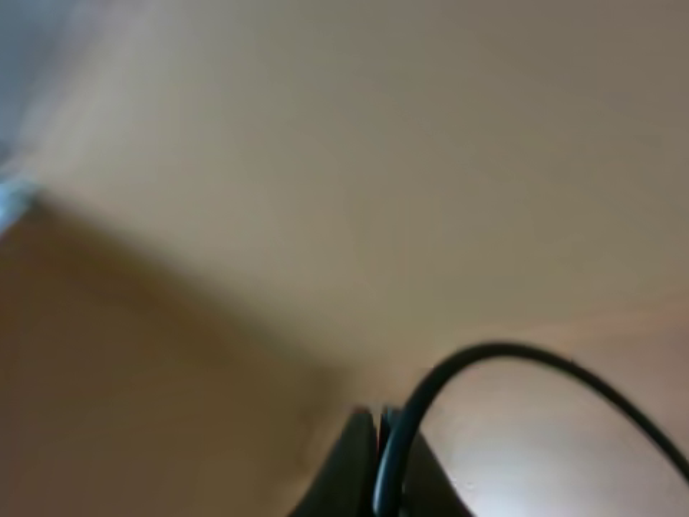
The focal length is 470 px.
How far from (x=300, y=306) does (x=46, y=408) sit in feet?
1.57

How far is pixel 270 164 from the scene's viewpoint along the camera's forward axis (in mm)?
682

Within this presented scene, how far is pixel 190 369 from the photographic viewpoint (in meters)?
1.02

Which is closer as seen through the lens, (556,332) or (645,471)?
(645,471)

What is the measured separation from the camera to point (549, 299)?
71.4 cm

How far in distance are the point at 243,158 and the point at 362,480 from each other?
0.67m

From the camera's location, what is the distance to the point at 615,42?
16.19 inches

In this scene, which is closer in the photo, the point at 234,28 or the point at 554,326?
the point at 234,28

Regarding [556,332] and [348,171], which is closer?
[348,171]

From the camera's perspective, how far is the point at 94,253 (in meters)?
0.98

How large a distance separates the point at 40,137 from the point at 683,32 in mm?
908

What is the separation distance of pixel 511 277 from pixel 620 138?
280mm

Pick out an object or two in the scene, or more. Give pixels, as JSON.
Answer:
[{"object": "black cable", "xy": [503, 352]}]

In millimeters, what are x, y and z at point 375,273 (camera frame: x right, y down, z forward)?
(55, 26, 806)

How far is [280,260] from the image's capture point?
2.842ft

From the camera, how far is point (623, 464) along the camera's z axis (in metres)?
0.54

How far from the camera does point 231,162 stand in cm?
70.8

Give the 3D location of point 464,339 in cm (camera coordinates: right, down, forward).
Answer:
(23.2, 15.6, 87.8)
